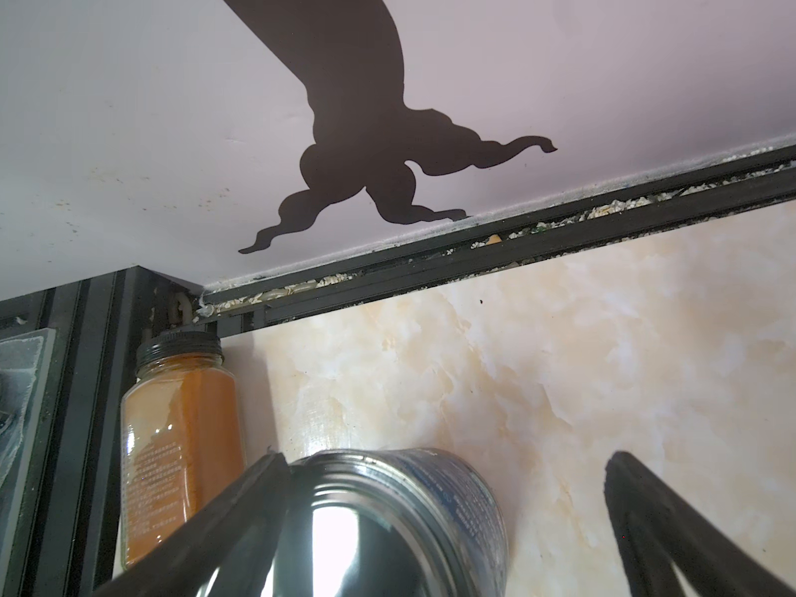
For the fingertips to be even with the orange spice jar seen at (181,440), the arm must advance 2 inches.
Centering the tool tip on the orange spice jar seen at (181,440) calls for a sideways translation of 5 inches left.
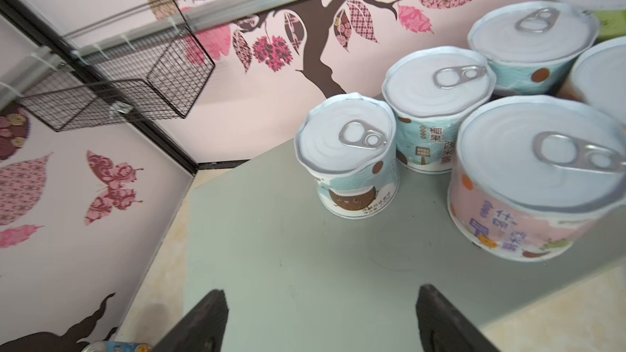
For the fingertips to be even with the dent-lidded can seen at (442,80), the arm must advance 5 inches.
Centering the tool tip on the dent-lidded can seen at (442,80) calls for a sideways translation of 4 inches right.
